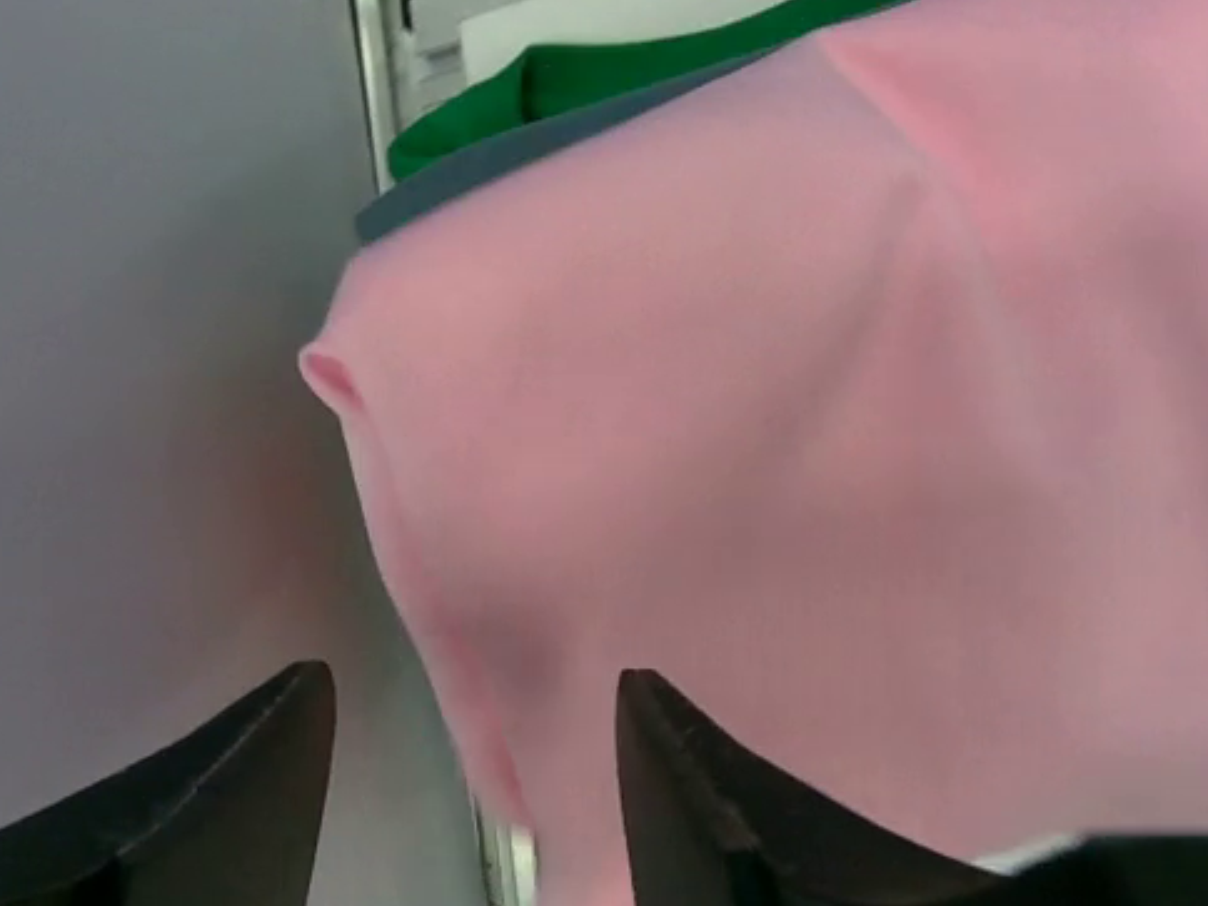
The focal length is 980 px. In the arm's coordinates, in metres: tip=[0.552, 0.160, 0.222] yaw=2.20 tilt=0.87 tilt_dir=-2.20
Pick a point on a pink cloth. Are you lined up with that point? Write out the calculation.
Pink cloth: pixel (867, 395)
Where the gripper would land if lowered vertically: (540, 654)
Error right in the picture ≈ 0.055 m
Error up in the picture ≈ 0.047 m
Picture right, in the arm's axes = (cos(yaw), sin(yaw)) = (cos(2.20), sin(2.20)) = (-0.589, 0.808)
Picture up, in the arm's axes = (-sin(yaw), cos(yaw)) = (-0.808, -0.589)
Move = error right · picture right + error up · picture up = 0.055 · (-0.589, 0.808) + 0.047 · (-0.808, -0.589) = (-0.070, 0.017) m
New position = tip + move = (0.552, 0.160) + (-0.070, 0.017) = (0.482, 0.177) m
Distance to move = √((-0.070)² + 0.017²) = 0.072 m
Lined up (within 0.02 m)? 0.072 ≥ 0.02, so no
